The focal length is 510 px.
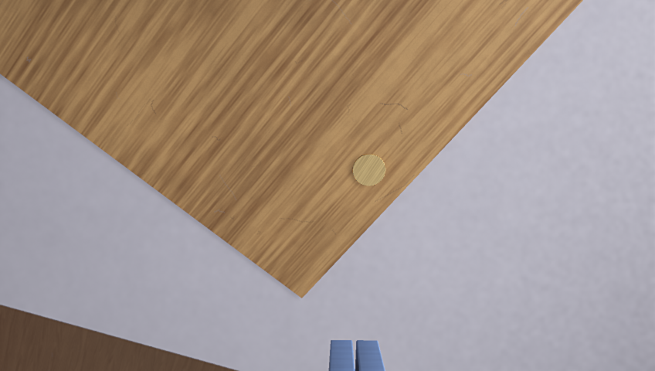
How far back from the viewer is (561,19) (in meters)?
0.34

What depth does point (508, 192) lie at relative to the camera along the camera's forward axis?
377 millimetres

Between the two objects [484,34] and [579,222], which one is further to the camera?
[579,222]

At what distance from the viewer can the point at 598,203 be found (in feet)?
1.25

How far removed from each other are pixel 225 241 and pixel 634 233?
0.31 m

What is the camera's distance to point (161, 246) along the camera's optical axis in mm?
387

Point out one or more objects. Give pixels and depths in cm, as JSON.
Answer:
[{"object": "coin", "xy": [368, 169], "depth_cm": 36.7}]

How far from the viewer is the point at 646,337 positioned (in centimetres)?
41.6

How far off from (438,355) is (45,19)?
0.38m

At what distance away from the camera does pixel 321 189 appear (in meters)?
0.37

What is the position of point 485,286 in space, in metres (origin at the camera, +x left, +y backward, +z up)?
(-0.124, -0.400, -0.079)

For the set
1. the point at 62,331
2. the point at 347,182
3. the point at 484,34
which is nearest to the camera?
the point at 484,34

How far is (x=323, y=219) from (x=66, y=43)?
0.21m

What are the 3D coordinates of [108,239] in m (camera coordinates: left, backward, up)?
(0.165, -0.384, -0.041)

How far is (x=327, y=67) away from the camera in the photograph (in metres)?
0.35

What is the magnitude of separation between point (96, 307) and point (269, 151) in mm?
188

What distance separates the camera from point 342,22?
33.8cm

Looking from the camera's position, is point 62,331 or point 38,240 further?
point 62,331
